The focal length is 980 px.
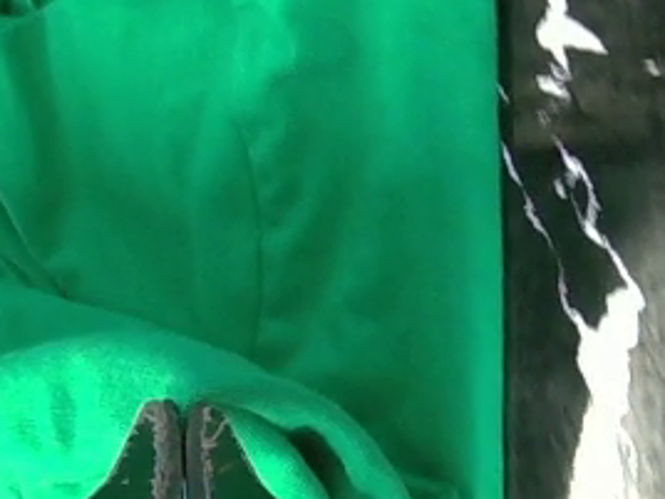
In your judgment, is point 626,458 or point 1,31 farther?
point 1,31

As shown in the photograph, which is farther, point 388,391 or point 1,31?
point 1,31

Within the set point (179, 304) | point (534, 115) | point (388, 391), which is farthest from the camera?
point (179, 304)

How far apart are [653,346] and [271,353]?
0.311 ft

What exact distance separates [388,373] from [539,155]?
0.210ft

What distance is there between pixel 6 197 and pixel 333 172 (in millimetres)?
115

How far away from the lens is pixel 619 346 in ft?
0.73

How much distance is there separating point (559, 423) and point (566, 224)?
0.156 feet

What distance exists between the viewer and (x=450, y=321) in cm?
23.7

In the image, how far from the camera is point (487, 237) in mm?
230

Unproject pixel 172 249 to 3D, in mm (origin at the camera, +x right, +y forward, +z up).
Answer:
(-46, 275, 0)

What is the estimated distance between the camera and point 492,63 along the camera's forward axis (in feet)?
0.73

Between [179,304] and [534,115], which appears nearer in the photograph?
[534,115]

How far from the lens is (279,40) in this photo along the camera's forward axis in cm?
24.0

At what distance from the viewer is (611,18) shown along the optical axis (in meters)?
0.21

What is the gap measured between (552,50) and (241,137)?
8.0cm

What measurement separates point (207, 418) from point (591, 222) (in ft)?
0.39

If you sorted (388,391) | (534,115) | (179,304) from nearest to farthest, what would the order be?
(534,115) → (388,391) → (179,304)

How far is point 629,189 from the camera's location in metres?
0.22

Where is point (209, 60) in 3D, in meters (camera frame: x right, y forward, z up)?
(-0.033, 0.257, 0.050)

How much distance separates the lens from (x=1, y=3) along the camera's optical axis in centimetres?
29.6

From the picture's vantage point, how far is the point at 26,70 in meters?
0.29

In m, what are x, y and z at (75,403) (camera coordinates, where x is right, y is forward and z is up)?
(-0.048, 0.178, -0.029)
